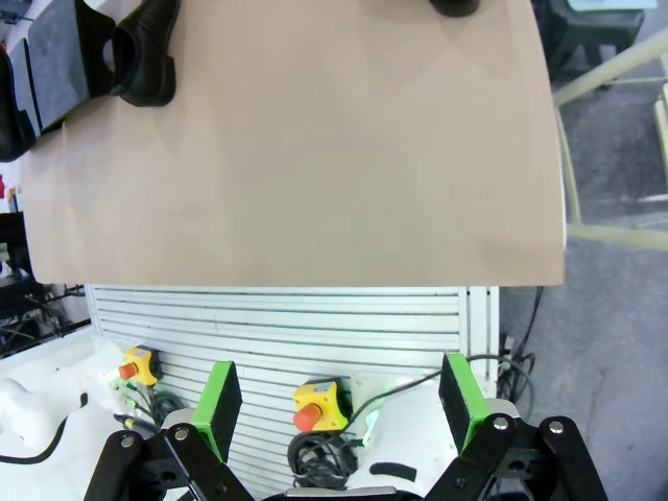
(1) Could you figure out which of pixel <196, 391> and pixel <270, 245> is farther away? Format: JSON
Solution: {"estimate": "pixel <196, 391>"}
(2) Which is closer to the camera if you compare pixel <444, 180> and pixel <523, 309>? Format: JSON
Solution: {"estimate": "pixel <444, 180>"}
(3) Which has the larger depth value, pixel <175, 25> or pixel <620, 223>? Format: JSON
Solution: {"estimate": "pixel <620, 223>"}
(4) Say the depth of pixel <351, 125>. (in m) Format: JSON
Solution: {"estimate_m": 0.416}
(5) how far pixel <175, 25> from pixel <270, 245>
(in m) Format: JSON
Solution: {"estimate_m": 0.391}
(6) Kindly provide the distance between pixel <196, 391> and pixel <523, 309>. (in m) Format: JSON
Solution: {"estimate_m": 1.037}
